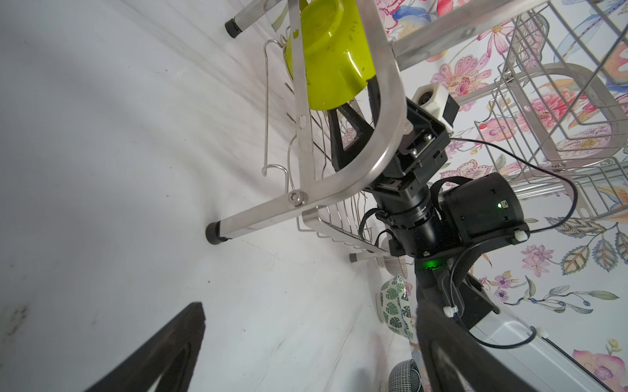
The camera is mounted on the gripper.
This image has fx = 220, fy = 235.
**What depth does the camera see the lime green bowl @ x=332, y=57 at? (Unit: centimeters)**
Close to 20.2 centimeters.

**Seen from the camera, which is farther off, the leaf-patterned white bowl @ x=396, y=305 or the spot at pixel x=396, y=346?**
That would be the spot at pixel x=396, y=346.

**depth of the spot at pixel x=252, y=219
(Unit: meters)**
0.147 meters.

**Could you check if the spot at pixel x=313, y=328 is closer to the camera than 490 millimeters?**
Yes

